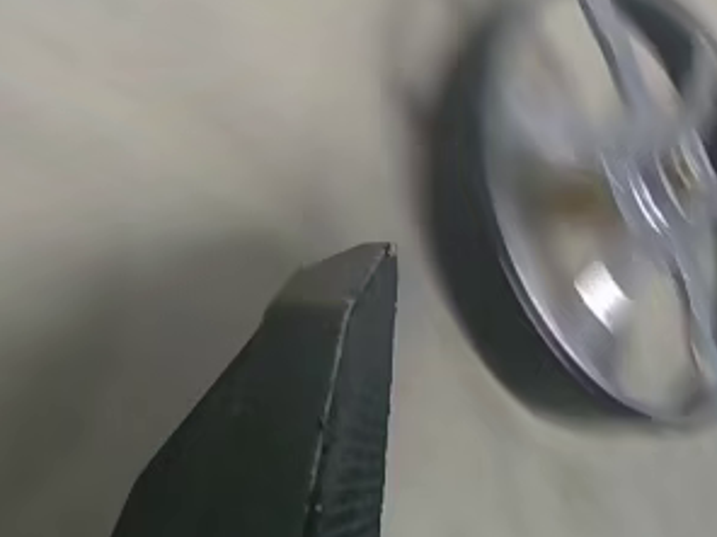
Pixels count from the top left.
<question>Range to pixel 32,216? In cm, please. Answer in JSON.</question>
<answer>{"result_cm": 9}</answer>
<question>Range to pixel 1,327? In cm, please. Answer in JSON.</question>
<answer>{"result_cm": 9}</answer>
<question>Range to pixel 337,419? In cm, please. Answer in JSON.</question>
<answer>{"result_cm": 7}</answer>
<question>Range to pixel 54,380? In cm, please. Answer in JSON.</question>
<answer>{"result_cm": 9}</answer>
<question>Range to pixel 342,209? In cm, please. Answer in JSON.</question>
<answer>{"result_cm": 13}</answer>
